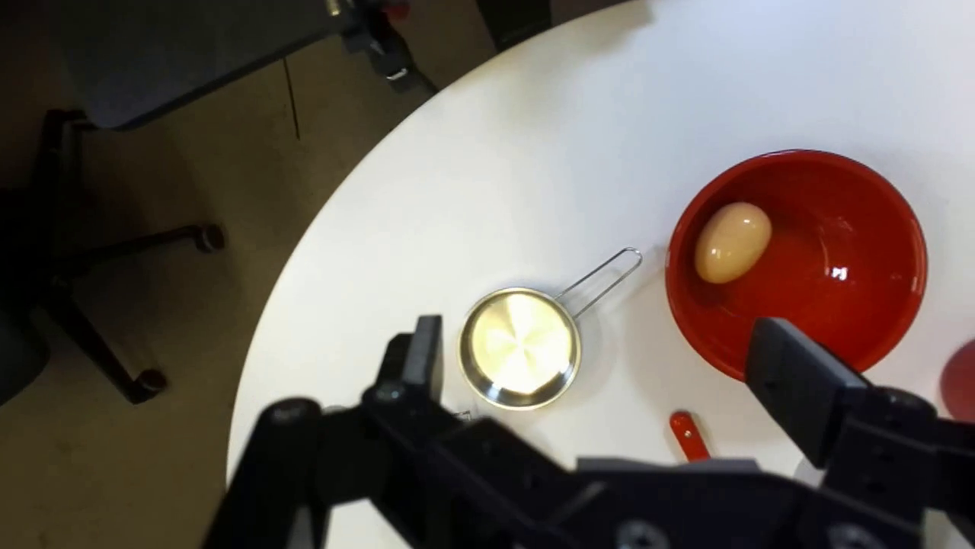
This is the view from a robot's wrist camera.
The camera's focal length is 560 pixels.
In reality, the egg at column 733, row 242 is 5 cm wide.
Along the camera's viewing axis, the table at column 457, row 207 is 48 cm out.
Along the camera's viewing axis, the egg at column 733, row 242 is 42 cm out.
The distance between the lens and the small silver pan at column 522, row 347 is 48 cm.
